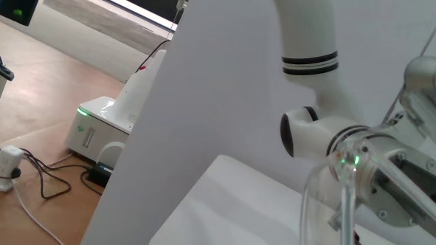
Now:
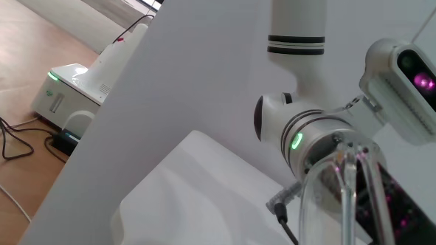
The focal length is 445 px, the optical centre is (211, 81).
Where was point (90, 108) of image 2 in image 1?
[120, 139]
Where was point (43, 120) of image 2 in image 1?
[77, 156]
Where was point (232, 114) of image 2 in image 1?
[256, 134]
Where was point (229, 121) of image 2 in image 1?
[254, 141]
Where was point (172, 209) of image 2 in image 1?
[203, 242]
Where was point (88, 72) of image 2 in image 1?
[115, 104]
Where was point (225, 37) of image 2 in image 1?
[239, 58]
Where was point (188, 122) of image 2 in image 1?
[213, 146]
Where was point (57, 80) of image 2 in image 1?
[86, 115]
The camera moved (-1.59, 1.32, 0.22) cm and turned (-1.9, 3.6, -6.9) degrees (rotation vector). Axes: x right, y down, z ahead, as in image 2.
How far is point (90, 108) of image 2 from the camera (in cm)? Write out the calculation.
Match in image 1: (120, 139)
Lens distortion: small
Corrected for the turn = (120, 139) rotated by (1.9, -3.6, 6.9) degrees = (85, 112)
Shift in x = 85 - 90 = -5 px, too small to triangulate
Depth by eye ~ 177.6 cm
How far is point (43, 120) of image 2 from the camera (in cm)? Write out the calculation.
Match in image 1: (77, 156)
Lens distortion: small
Corrected for the turn = (77, 156) rotated by (1.9, -3.6, 6.9) degrees = (39, 124)
Shift in x = 39 - 43 = -4 px, too small to triangulate
Depth by eye ~ 182.3 cm
